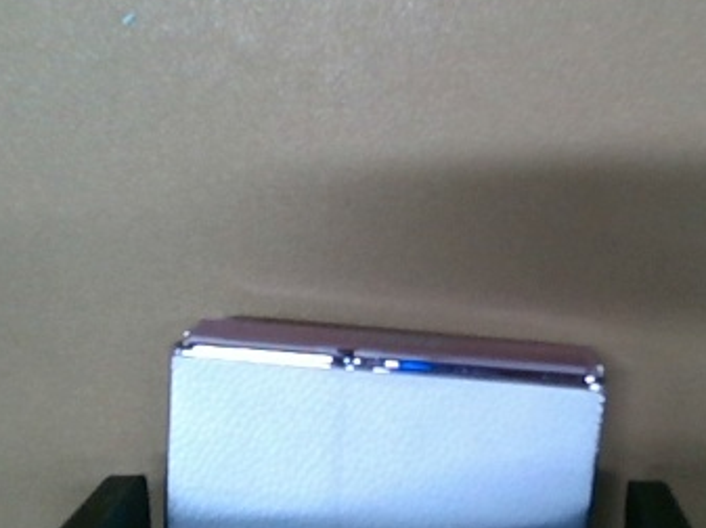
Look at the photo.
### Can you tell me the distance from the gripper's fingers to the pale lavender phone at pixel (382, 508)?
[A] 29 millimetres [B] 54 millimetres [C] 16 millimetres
A

